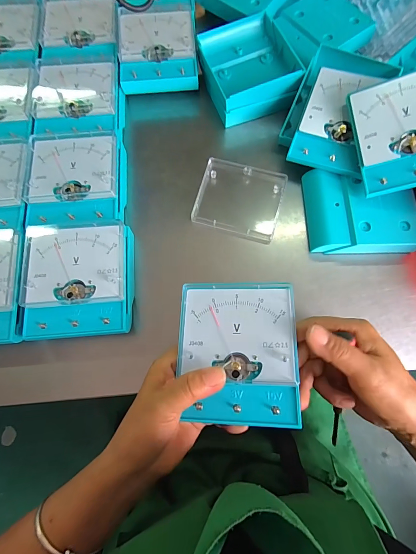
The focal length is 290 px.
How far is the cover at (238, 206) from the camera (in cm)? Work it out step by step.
Endpoints: (198, 190), (279, 210)
Physical size ~ 10.0 cm
Size in the image = sqrt((279 - 198)**2 + (210 - 190)**2) = 83 px
Depth = focal length * physical size / size in the image = 290 * 10.0 / 83 = 34.9 cm
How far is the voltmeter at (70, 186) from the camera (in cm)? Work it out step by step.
Endpoints: (28, 180), (127, 180)
Physical size ~ 11.5 cm
Size in the image = 127 - 28 = 99 px
Depth = focal length * physical size / size in the image = 290 * 11.5 / 99 = 33.7 cm
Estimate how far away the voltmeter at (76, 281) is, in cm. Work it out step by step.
Endpoints: (76, 226), (76, 337)
Physical size ~ 11.6 cm
Size in the image = 337 - 226 = 111 px
Depth = focal length * physical size / size in the image = 290 * 11.6 / 111 = 30.3 cm
